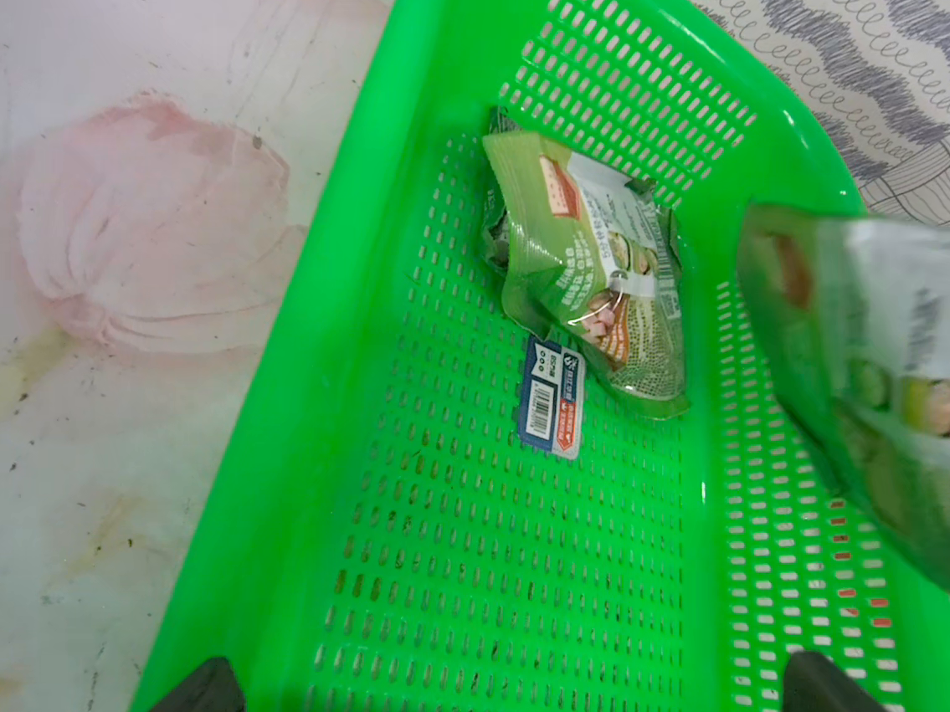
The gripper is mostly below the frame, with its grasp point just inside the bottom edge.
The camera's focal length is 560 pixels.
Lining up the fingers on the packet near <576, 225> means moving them 3 centimetres right and 3 centimetres up.
